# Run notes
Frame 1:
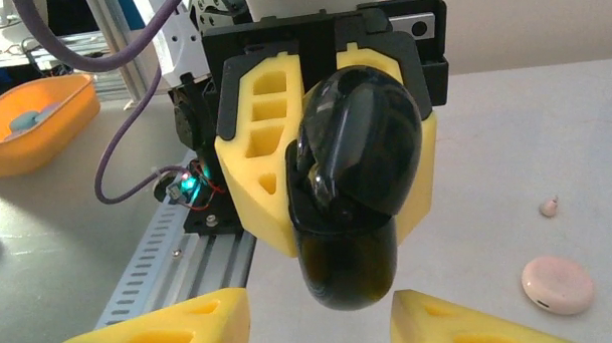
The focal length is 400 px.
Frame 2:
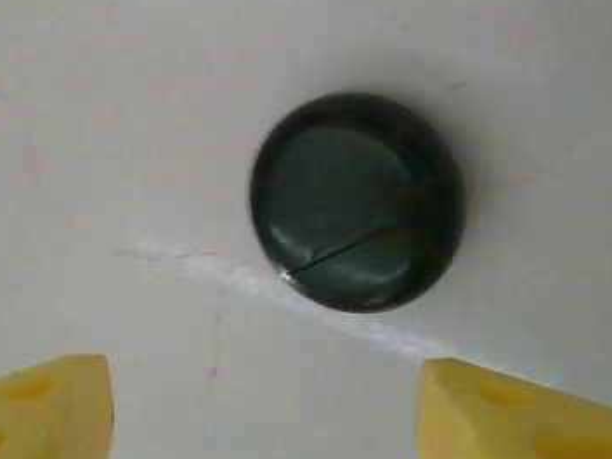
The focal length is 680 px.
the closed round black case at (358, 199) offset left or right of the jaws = Right by 2.0 cm.
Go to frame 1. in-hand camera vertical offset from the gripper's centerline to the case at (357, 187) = Up by 3.6 cm.
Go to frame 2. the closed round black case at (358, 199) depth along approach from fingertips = 5.5 cm.
